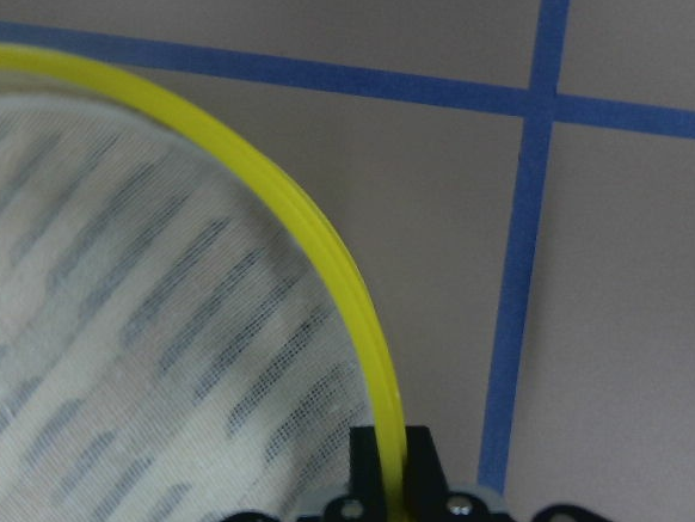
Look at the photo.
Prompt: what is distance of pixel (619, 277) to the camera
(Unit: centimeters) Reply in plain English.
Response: Roughly 19.3 cm from the viewpoint.

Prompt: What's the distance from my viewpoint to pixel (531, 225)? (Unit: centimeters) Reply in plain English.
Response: 19.3 cm.

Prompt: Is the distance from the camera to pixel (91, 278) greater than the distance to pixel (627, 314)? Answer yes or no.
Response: No.

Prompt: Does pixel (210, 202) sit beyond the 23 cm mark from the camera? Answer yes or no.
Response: No.

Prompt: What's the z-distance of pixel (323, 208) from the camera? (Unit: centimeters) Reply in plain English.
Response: Approximately 19.5 cm.

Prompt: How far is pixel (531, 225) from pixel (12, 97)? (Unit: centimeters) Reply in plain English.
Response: roughly 16.9 cm

